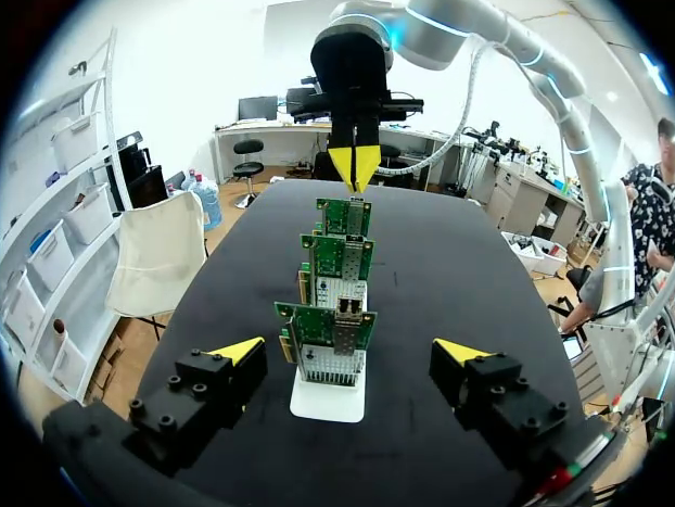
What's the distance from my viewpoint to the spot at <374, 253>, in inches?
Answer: 16.8 in
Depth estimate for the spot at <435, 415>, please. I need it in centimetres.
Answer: 19.6 cm
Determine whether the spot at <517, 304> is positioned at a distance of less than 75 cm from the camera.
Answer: yes
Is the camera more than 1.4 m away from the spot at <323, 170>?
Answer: yes
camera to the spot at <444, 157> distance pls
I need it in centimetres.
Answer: 248.3 cm
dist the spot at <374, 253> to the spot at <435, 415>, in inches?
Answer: 11.8 in
